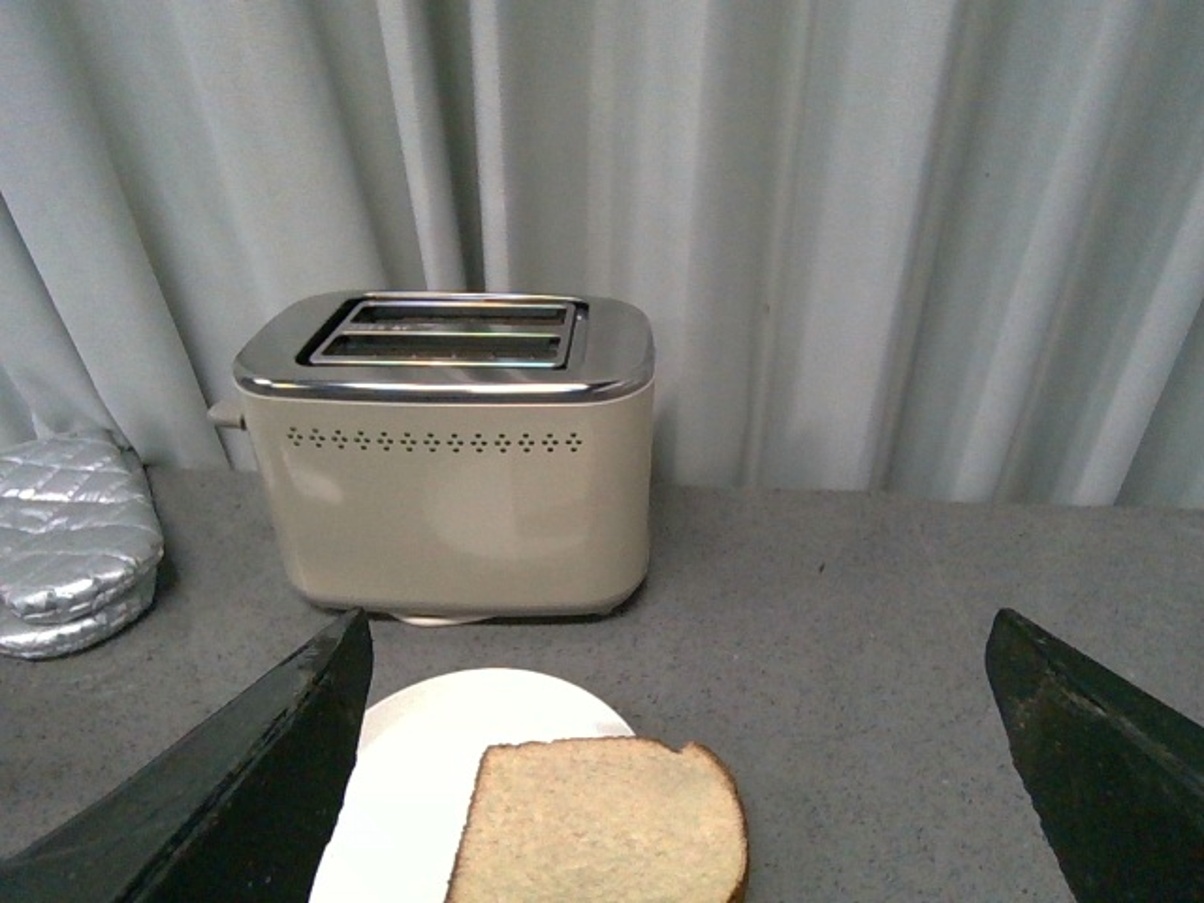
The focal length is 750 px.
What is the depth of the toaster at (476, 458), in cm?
45.2
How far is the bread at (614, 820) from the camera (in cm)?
36.3
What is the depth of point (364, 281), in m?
0.591
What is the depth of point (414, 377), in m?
0.419
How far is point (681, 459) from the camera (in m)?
0.667
